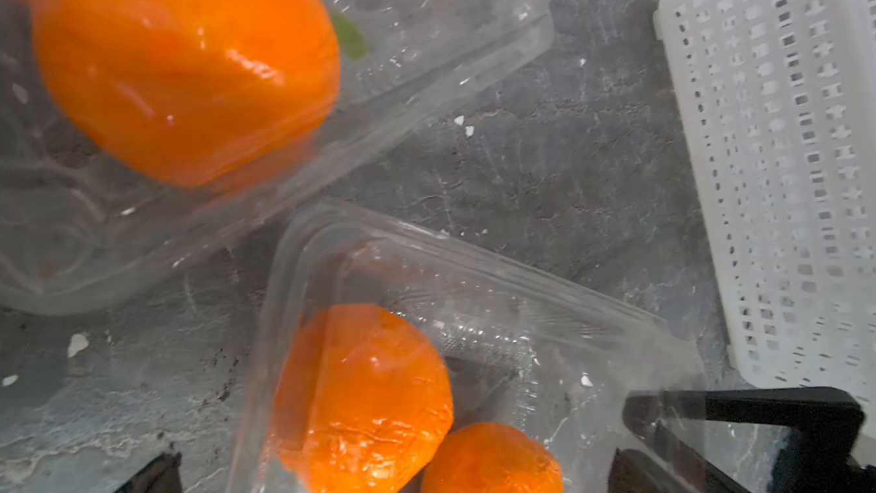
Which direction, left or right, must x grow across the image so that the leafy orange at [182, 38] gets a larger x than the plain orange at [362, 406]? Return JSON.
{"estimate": "left"}
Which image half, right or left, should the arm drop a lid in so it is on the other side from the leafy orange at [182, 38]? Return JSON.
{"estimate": "right"}
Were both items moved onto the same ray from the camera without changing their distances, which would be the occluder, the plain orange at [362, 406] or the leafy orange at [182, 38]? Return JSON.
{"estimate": "the leafy orange"}
